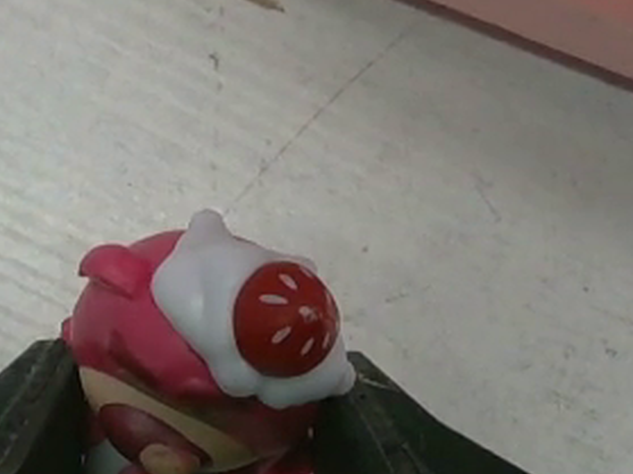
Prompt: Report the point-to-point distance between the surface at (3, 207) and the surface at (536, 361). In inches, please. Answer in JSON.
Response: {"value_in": 4.3}

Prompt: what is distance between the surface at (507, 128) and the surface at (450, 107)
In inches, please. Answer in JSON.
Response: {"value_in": 0.5}

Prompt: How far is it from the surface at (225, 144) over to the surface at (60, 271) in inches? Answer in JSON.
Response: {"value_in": 1.6}

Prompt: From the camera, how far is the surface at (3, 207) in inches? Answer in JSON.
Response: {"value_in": 6.7}

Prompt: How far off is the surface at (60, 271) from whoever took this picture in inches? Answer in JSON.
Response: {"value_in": 6.7}

